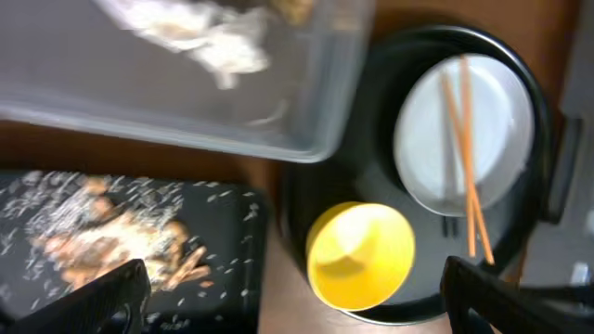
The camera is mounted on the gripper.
left/right distance from the fingertips to the pale round plate @ (422,147)
In mm, please. No need to be exact.
Answer: I need to move sideways to line up with the pale round plate @ (422,147), and the move is 148 mm right.
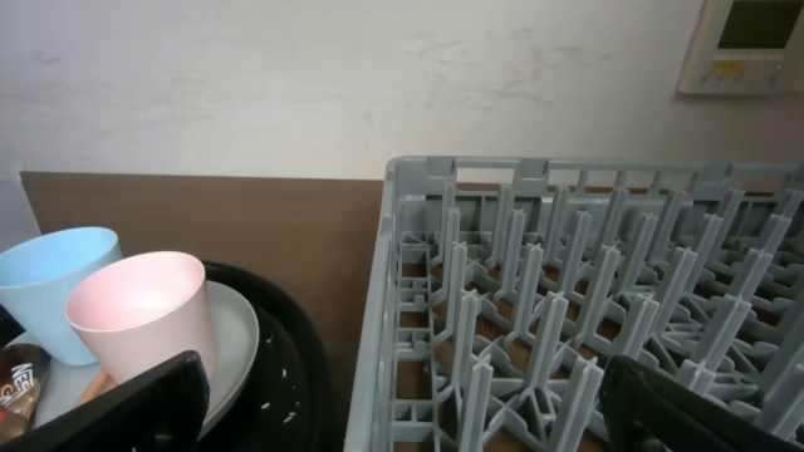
left/right distance from the fingertips to the small light-blue cup @ (50,283)
In mm, please. No need to be exact.
Answer: I need to move sideways to line up with the small light-blue cup @ (50,283), and the move is 221 mm left.
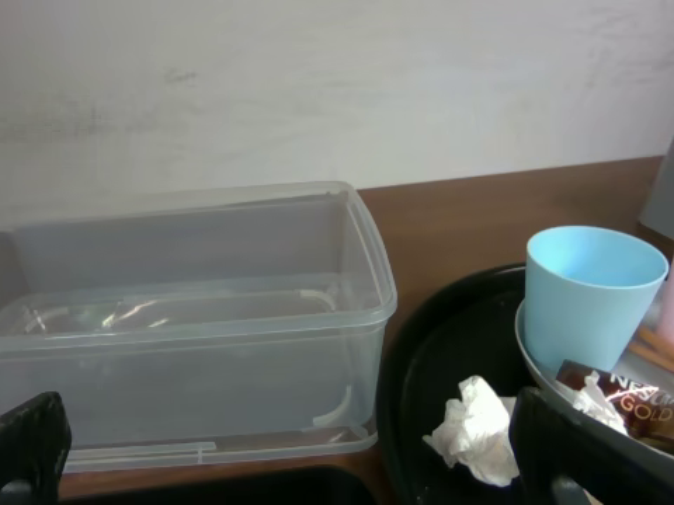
left/right distance from the fingertips to the tissue
In mm, please. No need to be exact.
Answer: I need to move sideways to line up with the tissue, and the move is 96 mm right.
